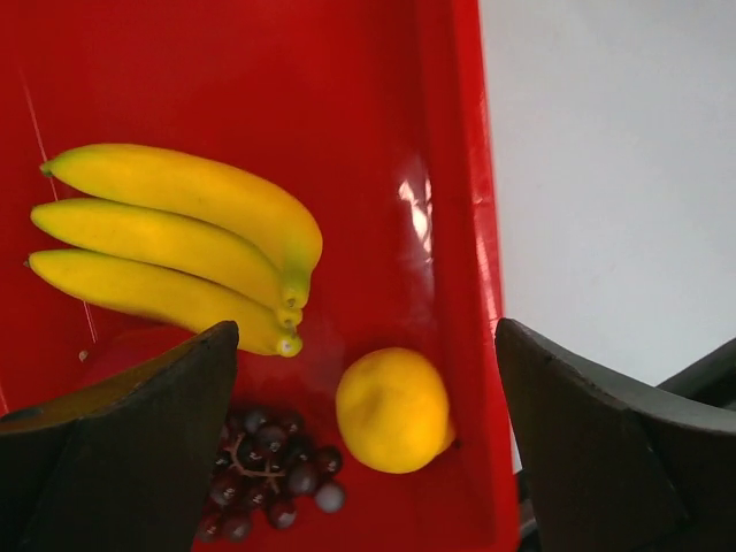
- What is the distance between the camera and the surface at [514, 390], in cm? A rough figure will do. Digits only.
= 13
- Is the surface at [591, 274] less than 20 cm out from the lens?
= No
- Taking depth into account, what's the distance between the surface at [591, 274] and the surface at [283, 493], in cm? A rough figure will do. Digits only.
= 26
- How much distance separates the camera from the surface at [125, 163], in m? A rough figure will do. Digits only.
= 0.26
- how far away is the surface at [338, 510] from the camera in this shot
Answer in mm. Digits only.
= 293
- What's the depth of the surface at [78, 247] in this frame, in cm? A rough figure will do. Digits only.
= 28
